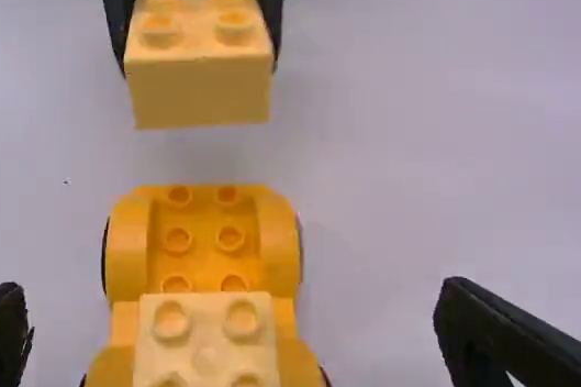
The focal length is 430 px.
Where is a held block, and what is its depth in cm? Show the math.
Position in the image: (199, 88)
Opposite edges: (123, 58), (272, 50)
Size in pixels = √((272 − 123)² + (58 − 50)²) = 149 px
True size ≈ 3.3 cm
Depth = focal length × true size ÷ size in pixels = 430 × 3.3 ÷ 149 = 9.5 cm
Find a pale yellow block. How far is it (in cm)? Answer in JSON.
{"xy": [205, 346], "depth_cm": 9.9}
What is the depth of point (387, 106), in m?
0.22
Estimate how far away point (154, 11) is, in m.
0.10
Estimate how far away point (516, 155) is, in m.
0.20
